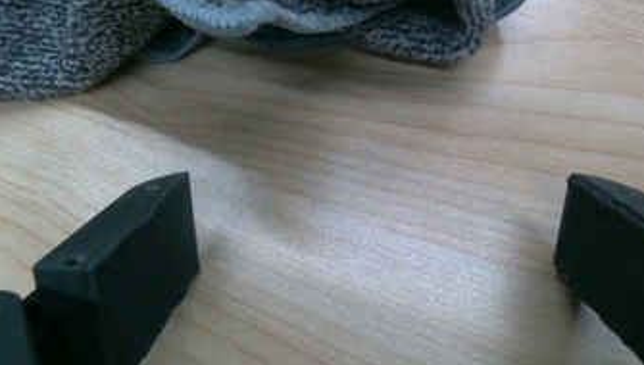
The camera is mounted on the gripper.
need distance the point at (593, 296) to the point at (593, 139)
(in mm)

55 millimeters.

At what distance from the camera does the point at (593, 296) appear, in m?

0.074 meters.

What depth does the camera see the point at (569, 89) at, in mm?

119 millimeters.

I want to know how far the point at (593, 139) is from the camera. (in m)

0.111 meters.

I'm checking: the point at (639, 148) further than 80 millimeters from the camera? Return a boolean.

True

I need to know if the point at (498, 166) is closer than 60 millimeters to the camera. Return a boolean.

False

